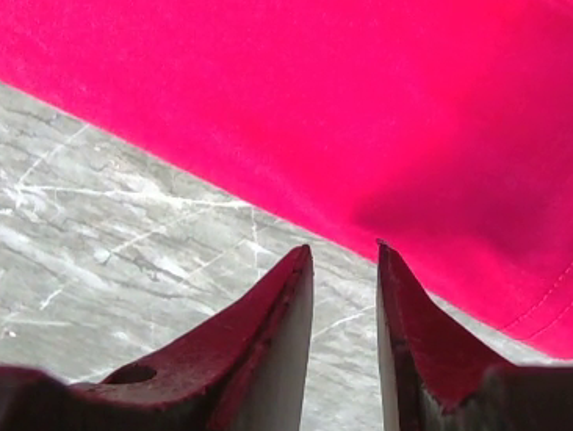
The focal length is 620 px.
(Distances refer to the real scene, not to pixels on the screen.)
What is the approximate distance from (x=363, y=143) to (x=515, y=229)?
45mm

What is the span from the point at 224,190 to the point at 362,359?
0.098 meters

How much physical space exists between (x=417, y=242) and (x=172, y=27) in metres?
0.082

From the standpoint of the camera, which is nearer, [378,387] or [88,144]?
[88,144]

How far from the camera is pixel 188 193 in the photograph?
197mm

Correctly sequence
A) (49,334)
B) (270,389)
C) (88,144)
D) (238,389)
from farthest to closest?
(49,334)
(88,144)
(270,389)
(238,389)

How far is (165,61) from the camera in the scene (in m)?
0.153

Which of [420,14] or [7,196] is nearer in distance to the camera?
[420,14]

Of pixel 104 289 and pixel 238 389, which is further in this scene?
pixel 104 289

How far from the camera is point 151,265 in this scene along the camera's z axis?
0.239 m

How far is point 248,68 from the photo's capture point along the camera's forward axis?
0.145 meters

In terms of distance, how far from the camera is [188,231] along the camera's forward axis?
0.698ft

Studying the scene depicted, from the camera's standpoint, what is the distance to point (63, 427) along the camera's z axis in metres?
0.045

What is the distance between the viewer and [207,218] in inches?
8.02

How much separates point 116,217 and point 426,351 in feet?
0.520

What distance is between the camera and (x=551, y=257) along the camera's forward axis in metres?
0.154

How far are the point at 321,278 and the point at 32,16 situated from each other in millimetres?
114

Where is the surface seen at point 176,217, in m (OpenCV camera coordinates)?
(-0.036, 0.000, 0.210)

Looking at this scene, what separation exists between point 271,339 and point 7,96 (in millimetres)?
132

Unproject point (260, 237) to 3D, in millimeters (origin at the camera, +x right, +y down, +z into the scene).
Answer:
(-8, 7, 202)

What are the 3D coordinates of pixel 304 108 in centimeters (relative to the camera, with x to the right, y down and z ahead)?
(0.5, -2.6, 14.7)

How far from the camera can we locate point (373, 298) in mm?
207

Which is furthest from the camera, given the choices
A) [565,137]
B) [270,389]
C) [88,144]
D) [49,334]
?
[49,334]
